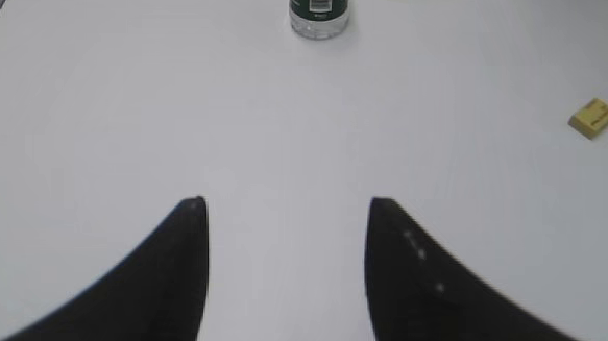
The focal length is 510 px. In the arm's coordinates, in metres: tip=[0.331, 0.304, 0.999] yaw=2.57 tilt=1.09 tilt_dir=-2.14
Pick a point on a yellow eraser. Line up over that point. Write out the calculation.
Yellow eraser: at (590, 120)
Where the gripper would land: below the image
Gap right in the image ≈ 0.246 m
Gap up in the image ≈ 0.203 m
Image right, in the arm's axes = (cos(yaw), sin(yaw)) = (cos(2.57), sin(2.57)) = (-0.841, 0.541)
Image up, in the arm's axes = (-sin(yaw), cos(yaw)) = (-0.541, -0.841)
Move = gap right * image right + gap up * image up = 0.246 * (-0.841, 0.541) + 0.203 * (-0.541, -0.841) = (-0.317, -0.038) m
Goal = tip + move = (0.331, 0.304) + (-0.317, -0.038) = (0.014, 0.266) m
Distance to move = sqrt((-0.317)^2 + (-0.038)^2) = 0.319 m
Already lined up (within 0.02 m)? 0.319 >= 0.02, so no
